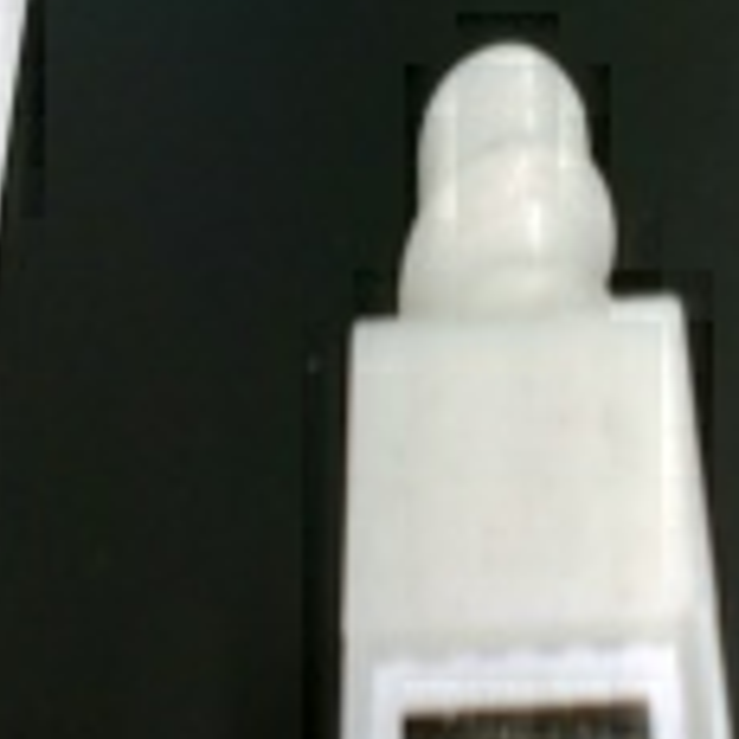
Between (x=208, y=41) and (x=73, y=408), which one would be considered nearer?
(x=73, y=408)

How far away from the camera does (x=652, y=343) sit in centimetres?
8.5

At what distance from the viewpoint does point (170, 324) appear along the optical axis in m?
0.140

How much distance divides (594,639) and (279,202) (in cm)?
7.8

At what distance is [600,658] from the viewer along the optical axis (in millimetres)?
78

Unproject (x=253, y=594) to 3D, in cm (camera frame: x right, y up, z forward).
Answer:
(-1.4, -1.5, 12.4)

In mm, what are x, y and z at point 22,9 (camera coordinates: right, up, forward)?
(-54, 32, 167)

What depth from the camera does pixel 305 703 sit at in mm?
118

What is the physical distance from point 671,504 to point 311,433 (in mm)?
59

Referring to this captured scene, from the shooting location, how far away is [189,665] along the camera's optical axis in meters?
0.122

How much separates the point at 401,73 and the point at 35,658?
68mm

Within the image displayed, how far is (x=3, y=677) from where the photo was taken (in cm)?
12.5

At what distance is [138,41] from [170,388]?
0.130ft

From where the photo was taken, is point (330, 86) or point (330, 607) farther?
point (330, 86)

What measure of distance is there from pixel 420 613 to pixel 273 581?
4.6 cm

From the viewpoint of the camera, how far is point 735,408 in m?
0.123

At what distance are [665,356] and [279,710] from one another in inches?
2.11

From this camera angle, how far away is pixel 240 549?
126 millimetres

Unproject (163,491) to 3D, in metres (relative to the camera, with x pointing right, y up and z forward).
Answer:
(-0.026, -0.009, 0.131)

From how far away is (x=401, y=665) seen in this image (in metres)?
0.080

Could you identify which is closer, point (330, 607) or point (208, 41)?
point (330, 607)
